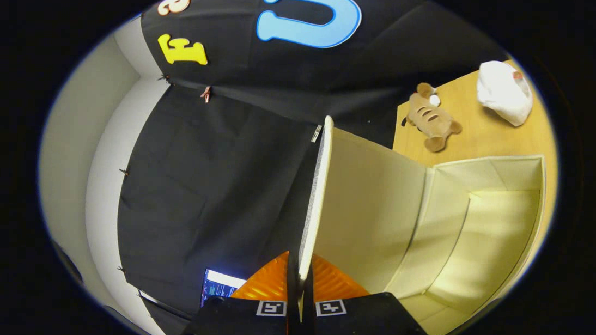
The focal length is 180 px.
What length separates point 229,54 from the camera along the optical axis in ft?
1.992

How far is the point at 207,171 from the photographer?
862 millimetres

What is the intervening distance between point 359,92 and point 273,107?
47.4cm

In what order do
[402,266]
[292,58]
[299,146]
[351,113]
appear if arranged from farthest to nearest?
[299,146] > [351,113] > [292,58] > [402,266]

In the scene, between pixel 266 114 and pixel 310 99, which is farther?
pixel 266 114

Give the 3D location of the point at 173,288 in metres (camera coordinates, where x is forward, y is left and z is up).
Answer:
(0.652, 0.813, -0.864)

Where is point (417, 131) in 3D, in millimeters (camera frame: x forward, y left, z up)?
(493, -396, 149)

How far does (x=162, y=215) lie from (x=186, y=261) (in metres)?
0.331

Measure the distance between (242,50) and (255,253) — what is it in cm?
108.1

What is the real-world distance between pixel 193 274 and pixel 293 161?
94.7 cm

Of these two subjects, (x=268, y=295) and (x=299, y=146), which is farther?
(x=299, y=146)

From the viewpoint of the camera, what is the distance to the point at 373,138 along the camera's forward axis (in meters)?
0.856

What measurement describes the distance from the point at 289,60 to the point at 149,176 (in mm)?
1053

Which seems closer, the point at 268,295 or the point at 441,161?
the point at 268,295

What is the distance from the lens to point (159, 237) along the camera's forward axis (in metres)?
0.734

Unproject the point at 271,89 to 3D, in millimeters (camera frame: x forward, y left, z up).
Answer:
(846, 138, 472)

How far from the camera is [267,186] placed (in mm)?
862

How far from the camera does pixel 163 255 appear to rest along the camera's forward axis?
70.7 cm

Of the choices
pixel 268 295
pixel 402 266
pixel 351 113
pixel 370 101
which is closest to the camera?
pixel 268 295

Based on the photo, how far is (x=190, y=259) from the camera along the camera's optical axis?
733 mm

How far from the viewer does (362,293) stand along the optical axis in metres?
0.066

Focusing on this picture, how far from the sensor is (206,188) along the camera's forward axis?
83.7cm

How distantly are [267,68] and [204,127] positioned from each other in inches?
21.11
